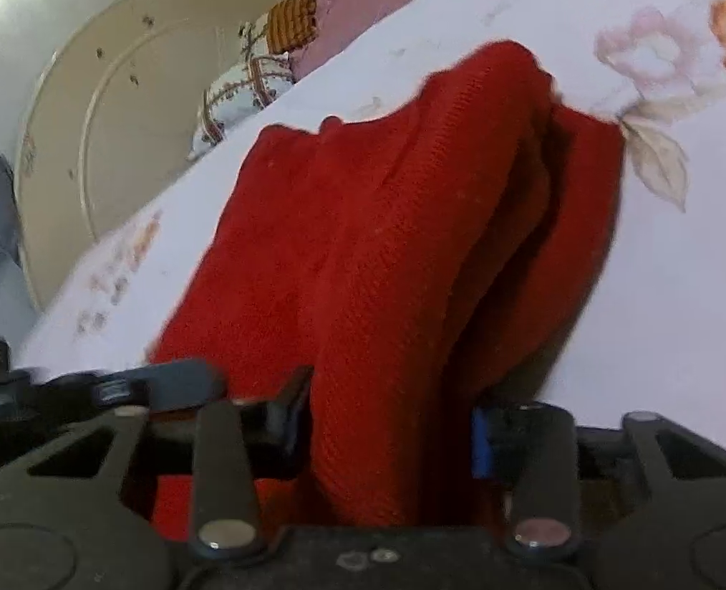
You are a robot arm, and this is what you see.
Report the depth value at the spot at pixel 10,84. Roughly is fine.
The z-distance from the camera to the spot at pixel 10,84 is 134 cm.
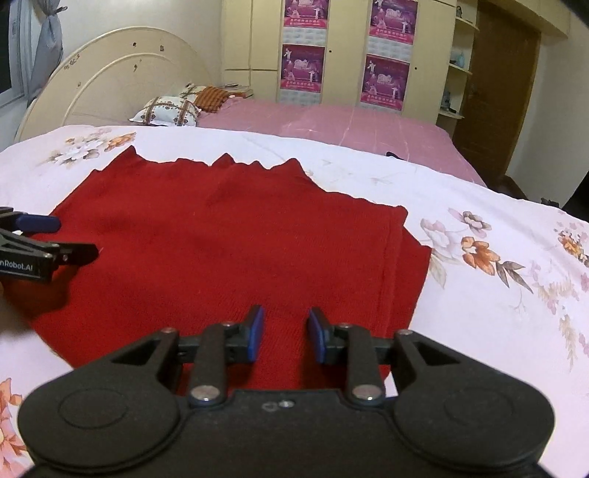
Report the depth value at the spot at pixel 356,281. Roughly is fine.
The z-distance from the camera to the spot at pixel 356,281 is 19 cm.
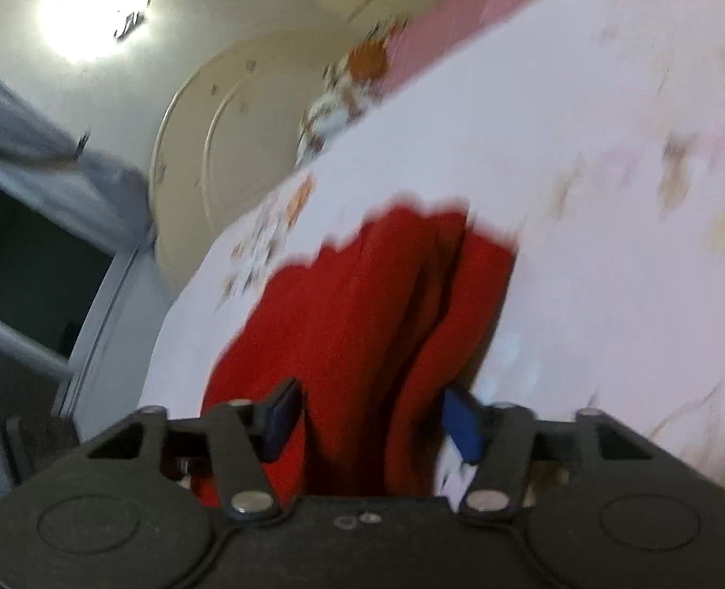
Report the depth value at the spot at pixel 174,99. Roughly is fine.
The z-distance from the camera to the spot at pixel 174,99 is 138 cm.
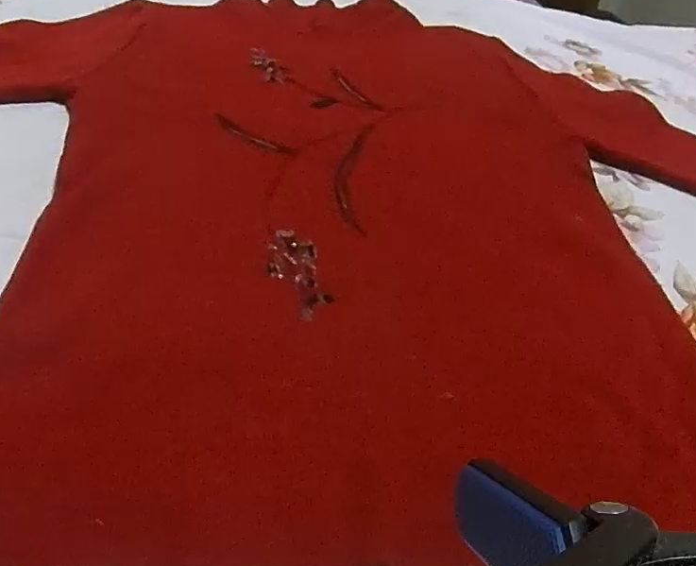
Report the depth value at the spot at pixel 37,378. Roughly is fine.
The z-distance from the camera to the spot at pixel 37,378 is 25 cm.
